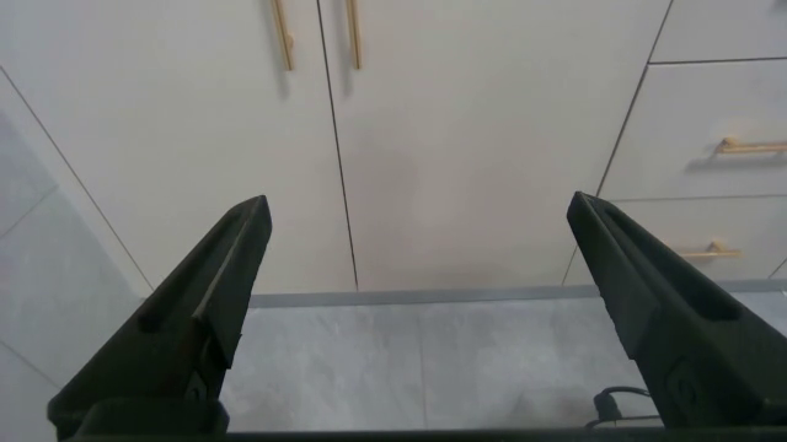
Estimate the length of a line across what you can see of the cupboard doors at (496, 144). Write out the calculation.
Physical size ≈ 38.3 cm
Endpoints: (342, 144), (612, 144)
Size in pixels = 612 − 342 = 270 px
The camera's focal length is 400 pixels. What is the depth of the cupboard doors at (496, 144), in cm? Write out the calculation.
Distance = focal length × physical size / size in pixels = 400 × 38.3 / 270 = 56.7 cm
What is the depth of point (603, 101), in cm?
52.0
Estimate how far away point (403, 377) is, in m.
0.753
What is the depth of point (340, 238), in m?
0.672
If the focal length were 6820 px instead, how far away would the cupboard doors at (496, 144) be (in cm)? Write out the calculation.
Distance = focal length × physical size / size in pixels = 6820 × 38.3 / 270 = 967.4 cm
